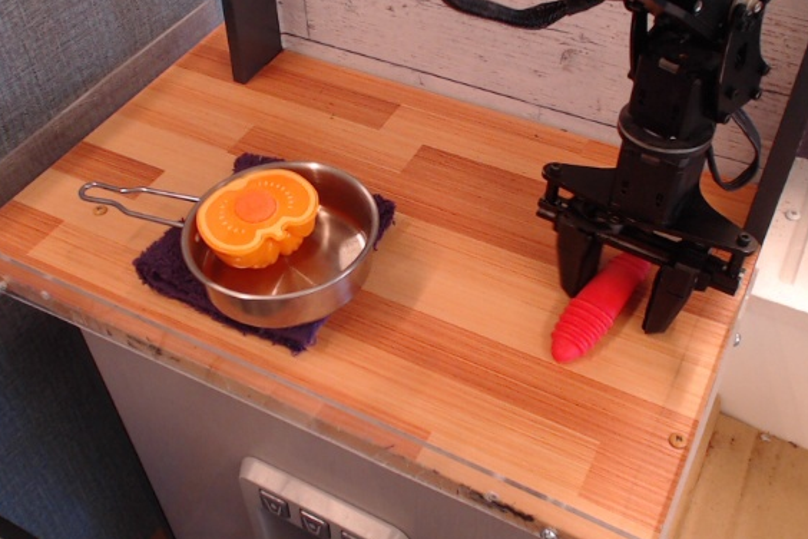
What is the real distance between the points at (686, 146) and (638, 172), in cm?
2.7
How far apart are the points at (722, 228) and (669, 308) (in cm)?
4.6
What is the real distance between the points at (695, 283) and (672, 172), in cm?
6.1
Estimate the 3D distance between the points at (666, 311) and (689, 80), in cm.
12.2
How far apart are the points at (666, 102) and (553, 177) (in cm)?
7.7
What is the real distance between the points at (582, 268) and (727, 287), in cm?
7.4
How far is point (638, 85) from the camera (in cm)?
36.2
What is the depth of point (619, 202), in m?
0.399
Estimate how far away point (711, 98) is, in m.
0.354
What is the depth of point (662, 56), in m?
0.351
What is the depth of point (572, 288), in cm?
44.5
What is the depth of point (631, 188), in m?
0.390
